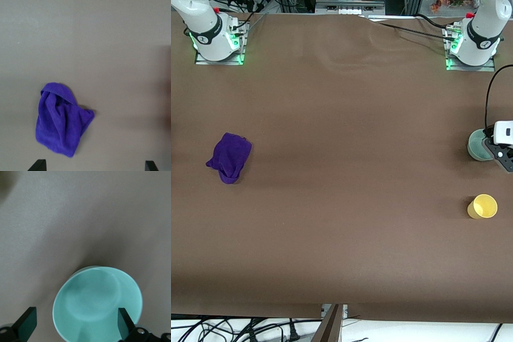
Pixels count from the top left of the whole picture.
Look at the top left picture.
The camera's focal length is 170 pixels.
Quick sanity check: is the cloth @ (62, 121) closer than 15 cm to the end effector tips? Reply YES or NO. NO
